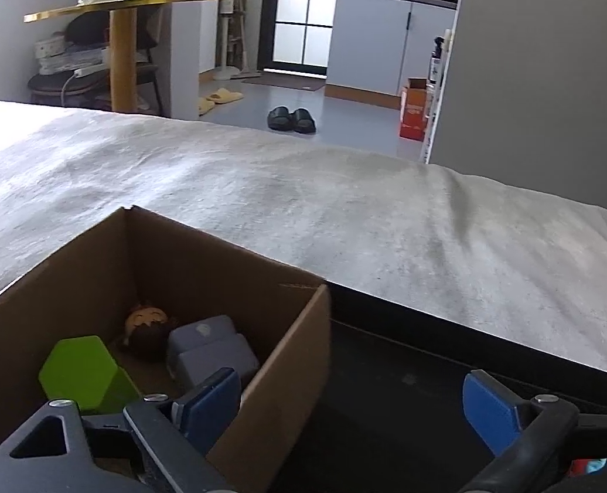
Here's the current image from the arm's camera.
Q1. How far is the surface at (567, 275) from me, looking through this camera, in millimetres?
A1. 412

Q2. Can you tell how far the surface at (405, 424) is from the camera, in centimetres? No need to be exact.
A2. 25

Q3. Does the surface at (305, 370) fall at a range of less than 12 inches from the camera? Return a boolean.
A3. True

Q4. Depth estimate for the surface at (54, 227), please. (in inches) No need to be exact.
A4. 17

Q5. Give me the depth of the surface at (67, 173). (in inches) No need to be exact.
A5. 22

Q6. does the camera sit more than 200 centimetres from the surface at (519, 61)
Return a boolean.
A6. False

